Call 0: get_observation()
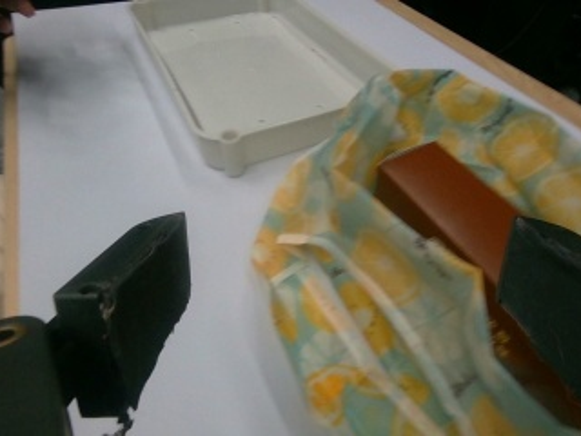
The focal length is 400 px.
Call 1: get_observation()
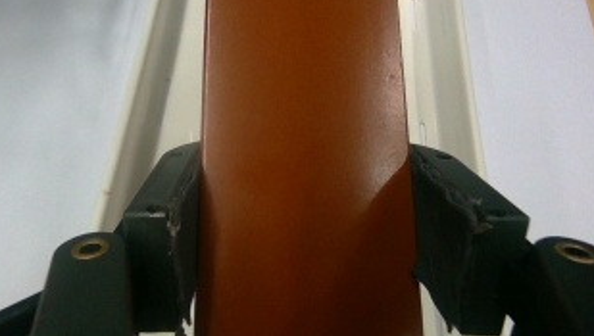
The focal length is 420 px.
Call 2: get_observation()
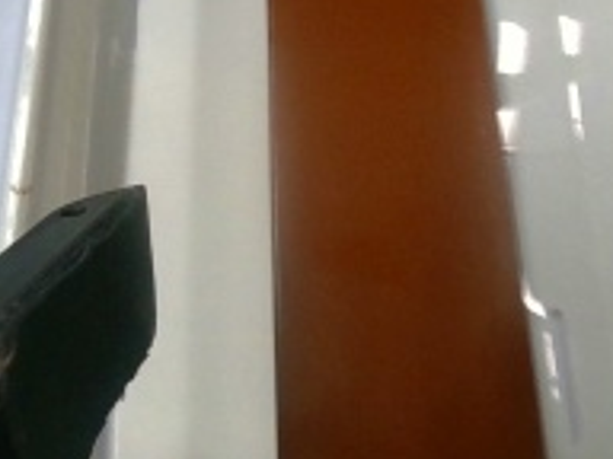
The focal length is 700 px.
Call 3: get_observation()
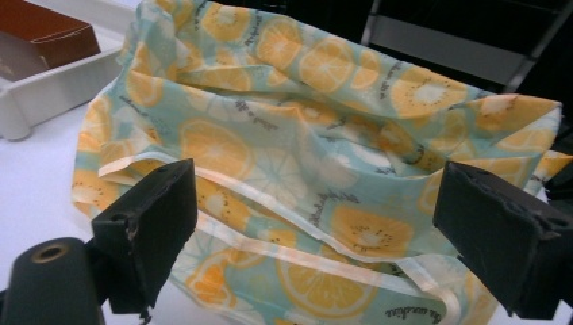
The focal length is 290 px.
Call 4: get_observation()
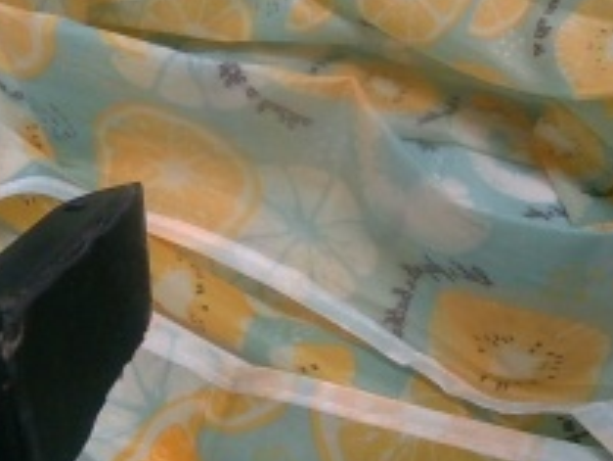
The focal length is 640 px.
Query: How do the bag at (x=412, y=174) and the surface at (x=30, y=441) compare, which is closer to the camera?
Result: the surface at (x=30, y=441)
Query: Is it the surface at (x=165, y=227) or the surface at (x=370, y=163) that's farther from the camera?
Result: the surface at (x=165, y=227)
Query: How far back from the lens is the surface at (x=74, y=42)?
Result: 154mm
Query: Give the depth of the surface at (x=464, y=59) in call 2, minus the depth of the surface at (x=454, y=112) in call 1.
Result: -130mm
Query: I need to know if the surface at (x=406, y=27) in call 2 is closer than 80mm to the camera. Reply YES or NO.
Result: NO
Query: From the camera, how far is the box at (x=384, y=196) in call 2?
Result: 137mm
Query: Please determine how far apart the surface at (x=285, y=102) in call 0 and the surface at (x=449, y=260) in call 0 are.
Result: 277mm
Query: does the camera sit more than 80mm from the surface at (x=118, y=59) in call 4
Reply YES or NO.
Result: YES
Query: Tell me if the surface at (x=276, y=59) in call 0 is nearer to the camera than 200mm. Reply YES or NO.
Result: NO
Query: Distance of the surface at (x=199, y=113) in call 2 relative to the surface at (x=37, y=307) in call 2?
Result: 140mm
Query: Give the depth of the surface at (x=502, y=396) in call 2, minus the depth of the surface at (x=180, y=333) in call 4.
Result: -41mm
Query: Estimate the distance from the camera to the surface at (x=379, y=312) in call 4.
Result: 171mm
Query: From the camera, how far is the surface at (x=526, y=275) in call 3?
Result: 62mm
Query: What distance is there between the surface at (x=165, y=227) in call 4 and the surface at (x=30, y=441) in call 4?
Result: 116mm
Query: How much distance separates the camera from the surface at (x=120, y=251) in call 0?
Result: 78mm
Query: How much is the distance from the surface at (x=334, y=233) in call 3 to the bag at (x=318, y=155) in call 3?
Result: 53mm
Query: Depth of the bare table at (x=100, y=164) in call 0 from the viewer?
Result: 343mm
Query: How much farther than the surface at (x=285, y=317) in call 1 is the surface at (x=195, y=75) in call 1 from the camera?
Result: 180mm
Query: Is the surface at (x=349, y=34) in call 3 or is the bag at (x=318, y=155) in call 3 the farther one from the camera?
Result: the surface at (x=349, y=34) in call 3
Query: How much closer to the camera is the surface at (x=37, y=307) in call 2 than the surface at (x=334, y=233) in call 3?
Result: 97mm
